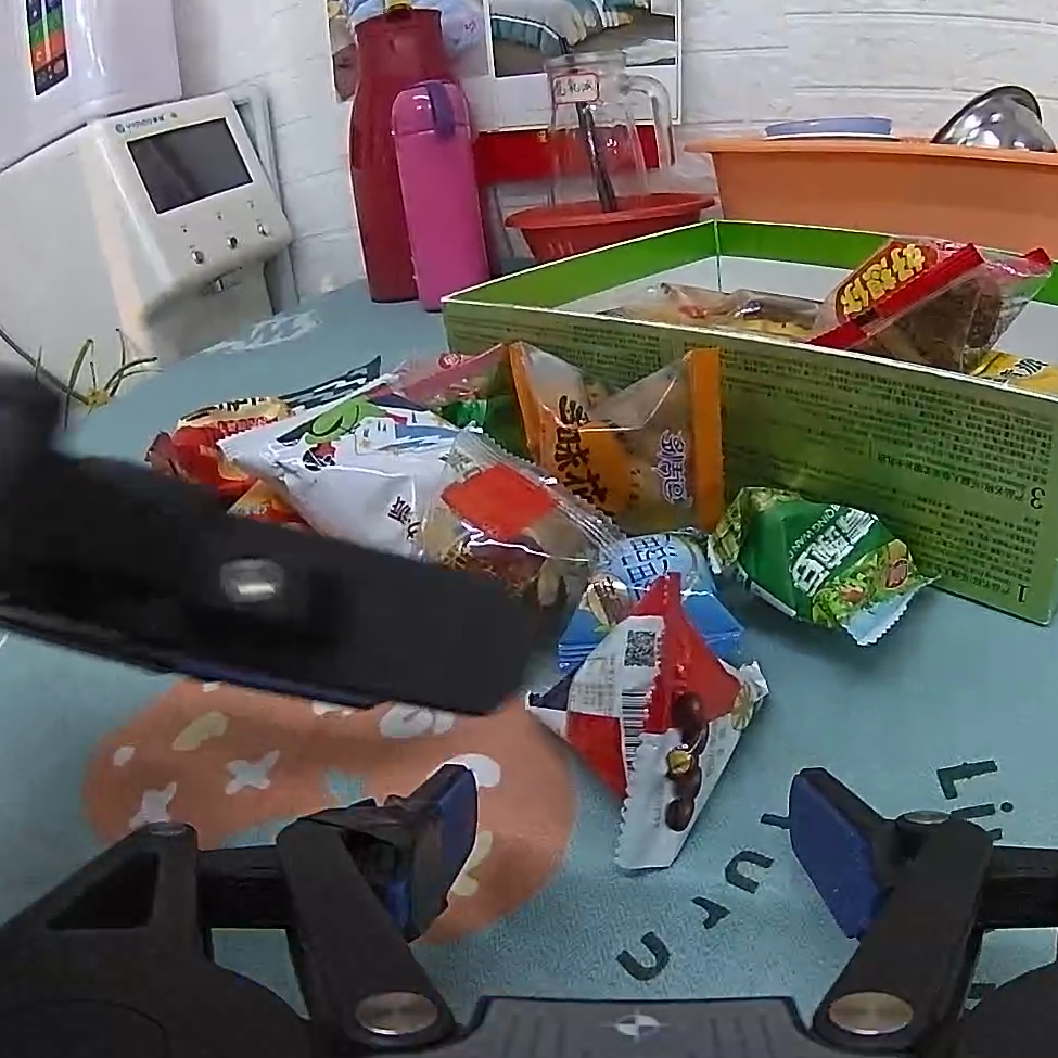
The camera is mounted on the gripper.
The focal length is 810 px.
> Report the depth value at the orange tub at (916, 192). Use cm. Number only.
43.8
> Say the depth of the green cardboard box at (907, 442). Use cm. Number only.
21.6
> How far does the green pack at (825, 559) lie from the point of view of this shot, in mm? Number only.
205
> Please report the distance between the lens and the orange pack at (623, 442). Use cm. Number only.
22.9
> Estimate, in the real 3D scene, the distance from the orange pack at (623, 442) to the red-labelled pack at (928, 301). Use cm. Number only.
10.9
